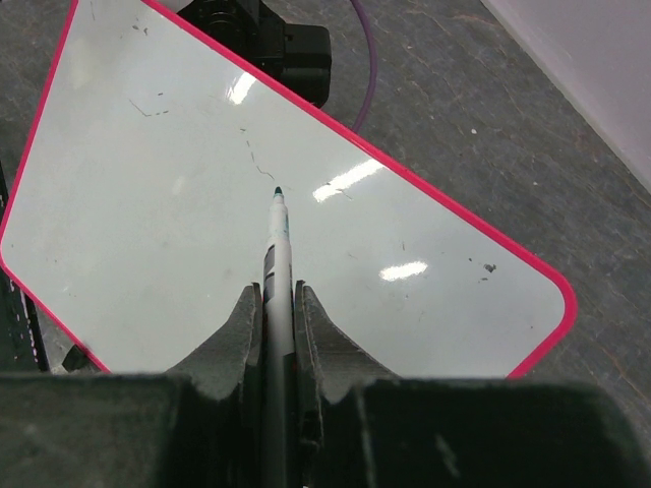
Tell me whether the surface at (177,397) is closer to the camera than the surface at (114,318). Answer in JSON.
Answer:
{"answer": true}
Work out how far the surface at (289,257) is from the camera's viewpoint. Give it in m. Answer in JSON.
Answer:
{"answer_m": 0.155}
The surface at (81,41) — depth in m? Answer in JSON.
Answer:
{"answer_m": 0.330}
Tell me the distance from the viewpoint to the surface at (433,79). Give it in m. Answer in JSON.
Answer:
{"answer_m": 0.604}
What's the z-distance of the surface at (347,329) from the camera in m? Answer in JSON.
Answer:
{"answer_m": 0.289}
Find the distance between the surface at (205,310) and the camera. Give it in m. Answer in JSON.
Answer:
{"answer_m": 0.330}
